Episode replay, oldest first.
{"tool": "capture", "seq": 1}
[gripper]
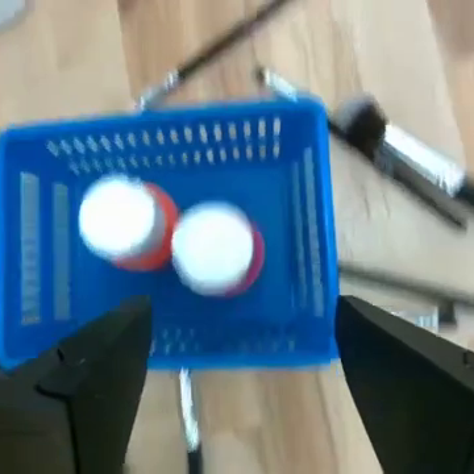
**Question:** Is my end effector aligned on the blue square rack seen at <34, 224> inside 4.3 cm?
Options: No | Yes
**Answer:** No

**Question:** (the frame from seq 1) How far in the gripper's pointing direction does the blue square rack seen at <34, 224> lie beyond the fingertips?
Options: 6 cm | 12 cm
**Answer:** 12 cm

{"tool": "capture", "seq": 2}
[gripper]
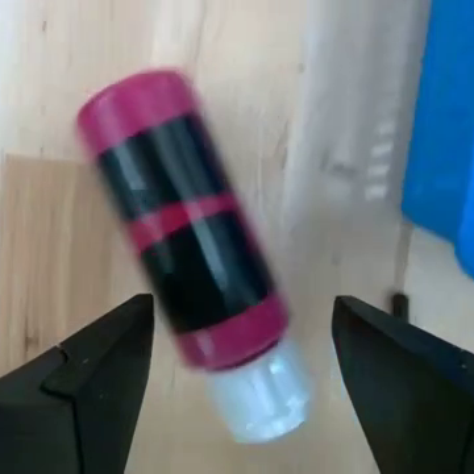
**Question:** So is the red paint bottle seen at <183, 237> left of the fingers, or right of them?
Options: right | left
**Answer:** left

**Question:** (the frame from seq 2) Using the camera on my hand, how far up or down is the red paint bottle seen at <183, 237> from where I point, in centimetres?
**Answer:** up by 2 cm

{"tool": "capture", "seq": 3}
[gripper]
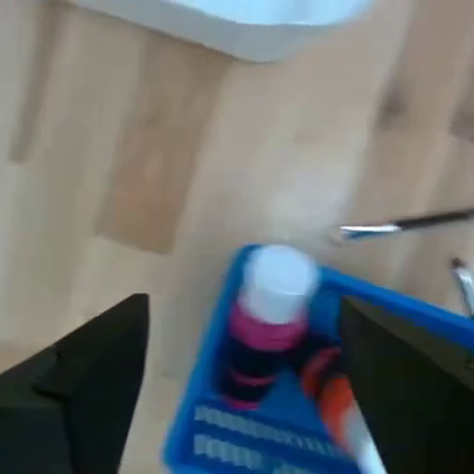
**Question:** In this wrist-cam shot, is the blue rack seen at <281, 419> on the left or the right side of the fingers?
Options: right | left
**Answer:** right

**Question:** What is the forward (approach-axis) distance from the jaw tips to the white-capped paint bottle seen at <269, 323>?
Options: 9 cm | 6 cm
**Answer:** 6 cm

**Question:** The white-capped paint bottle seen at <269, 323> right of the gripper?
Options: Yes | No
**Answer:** Yes

